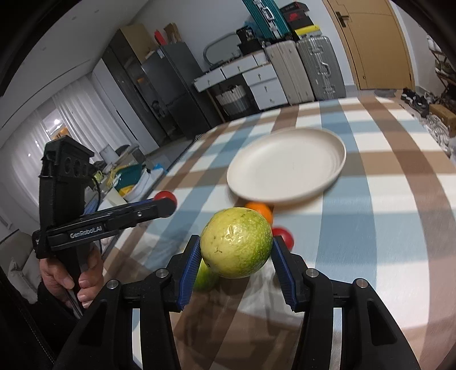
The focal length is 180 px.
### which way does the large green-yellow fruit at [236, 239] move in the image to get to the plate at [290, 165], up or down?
up

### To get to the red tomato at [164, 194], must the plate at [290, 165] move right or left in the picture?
left

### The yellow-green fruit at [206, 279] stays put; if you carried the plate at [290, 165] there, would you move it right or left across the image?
left

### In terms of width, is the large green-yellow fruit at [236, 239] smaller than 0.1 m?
yep

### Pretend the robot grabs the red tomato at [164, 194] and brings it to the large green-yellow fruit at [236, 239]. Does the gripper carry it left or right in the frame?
right

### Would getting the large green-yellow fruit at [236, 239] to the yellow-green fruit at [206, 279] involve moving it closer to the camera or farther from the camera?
farther

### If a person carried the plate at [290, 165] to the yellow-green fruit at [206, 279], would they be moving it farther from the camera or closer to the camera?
closer

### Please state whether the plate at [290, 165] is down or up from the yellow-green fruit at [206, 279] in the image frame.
up

